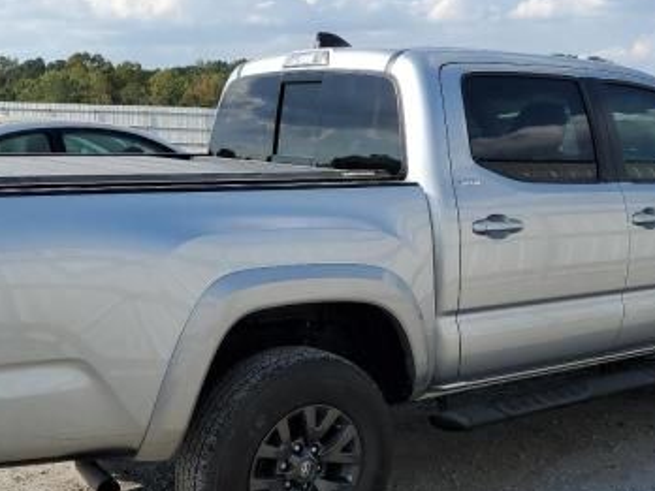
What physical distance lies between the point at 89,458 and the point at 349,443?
97 centimetres

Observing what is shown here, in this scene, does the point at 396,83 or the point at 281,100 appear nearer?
the point at 396,83

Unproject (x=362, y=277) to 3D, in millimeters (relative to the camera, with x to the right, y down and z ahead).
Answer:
(132, 121, 3574)

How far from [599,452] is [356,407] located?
75.3 inches

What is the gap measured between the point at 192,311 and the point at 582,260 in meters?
2.00

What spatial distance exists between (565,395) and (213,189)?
204cm

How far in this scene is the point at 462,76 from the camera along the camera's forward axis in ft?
13.6

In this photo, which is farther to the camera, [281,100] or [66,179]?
[281,100]

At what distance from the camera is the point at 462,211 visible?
391cm

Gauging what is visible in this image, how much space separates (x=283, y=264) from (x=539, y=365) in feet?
5.05

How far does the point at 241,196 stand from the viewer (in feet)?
11.1

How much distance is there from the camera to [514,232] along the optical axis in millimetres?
4058

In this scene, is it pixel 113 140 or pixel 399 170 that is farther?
pixel 113 140

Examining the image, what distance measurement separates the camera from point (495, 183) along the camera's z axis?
4050mm

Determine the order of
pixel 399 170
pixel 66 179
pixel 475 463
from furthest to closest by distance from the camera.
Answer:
pixel 475 463, pixel 399 170, pixel 66 179

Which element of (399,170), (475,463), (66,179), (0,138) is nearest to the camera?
(66,179)

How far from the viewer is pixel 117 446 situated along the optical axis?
320 centimetres

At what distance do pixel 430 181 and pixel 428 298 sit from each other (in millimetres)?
477

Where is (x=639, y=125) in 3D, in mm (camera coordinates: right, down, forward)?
(1597, -616, 4869)

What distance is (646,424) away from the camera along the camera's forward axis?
534 cm

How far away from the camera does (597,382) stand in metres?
4.60

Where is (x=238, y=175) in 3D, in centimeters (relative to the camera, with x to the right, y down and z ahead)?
(-33, -26, 358)

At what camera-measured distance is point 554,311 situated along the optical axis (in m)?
4.29
